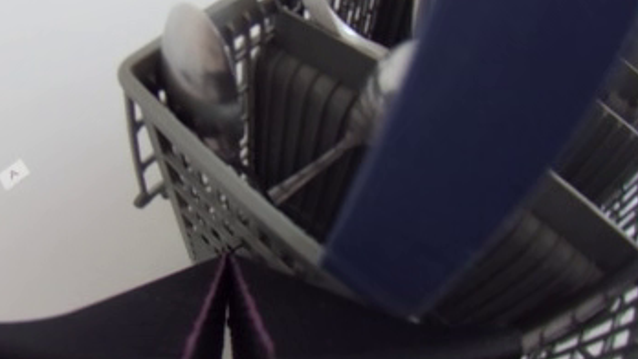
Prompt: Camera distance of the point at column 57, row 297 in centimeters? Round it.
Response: Its depth is about 16 cm.

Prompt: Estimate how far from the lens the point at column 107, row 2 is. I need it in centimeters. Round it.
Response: I'd say 29 cm.

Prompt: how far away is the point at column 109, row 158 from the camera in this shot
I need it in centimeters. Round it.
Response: Roughly 21 cm.

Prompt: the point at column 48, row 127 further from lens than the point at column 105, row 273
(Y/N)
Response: Y

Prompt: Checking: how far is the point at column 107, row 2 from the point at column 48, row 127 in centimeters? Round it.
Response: 14 cm or so.

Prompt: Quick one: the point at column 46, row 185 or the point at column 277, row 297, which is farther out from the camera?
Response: That would be the point at column 46, row 185.

